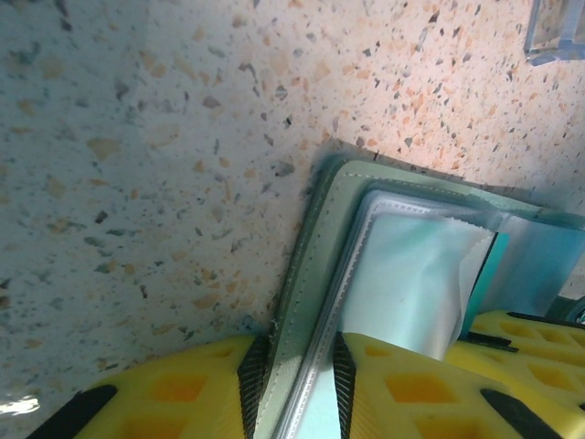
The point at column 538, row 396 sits 90 millimeters from the camera.
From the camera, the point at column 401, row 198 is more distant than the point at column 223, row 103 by 28 millimeters.
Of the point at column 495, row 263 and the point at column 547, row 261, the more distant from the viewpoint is the point at column 547, row 261.
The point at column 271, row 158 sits 72 millimeters from the camera.
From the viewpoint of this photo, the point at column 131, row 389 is 62 millimeters away.
